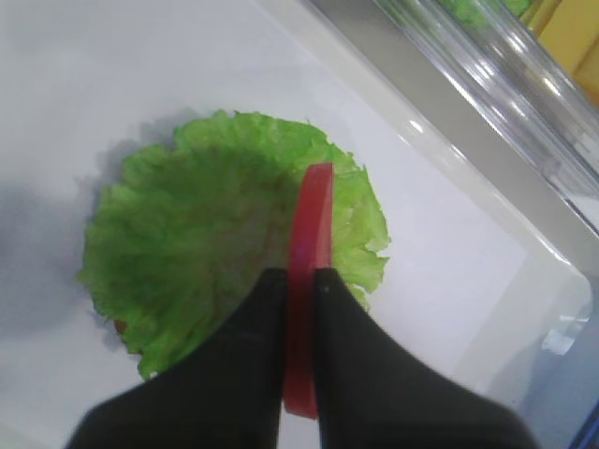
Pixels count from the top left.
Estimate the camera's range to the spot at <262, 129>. approximately 18 centimeters
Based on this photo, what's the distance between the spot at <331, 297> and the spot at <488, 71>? approximately 14 centimeters
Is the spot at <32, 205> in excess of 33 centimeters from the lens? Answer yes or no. no
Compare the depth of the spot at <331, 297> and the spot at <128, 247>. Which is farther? the spot at <128, 247>
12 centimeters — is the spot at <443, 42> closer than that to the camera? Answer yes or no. no
